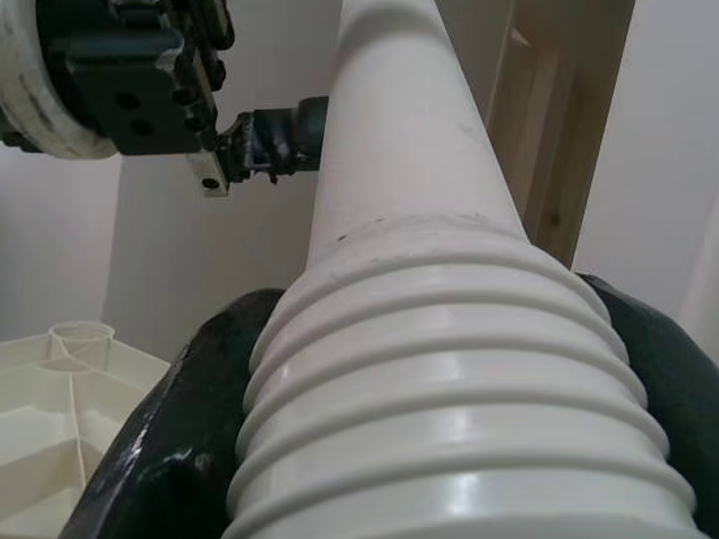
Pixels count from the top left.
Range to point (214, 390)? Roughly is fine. 0.07 metres.
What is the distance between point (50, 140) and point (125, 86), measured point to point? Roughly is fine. 0.03 metres.
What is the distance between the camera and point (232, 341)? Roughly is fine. 0.07 metres.
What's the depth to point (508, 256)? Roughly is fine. 0.06 metres.
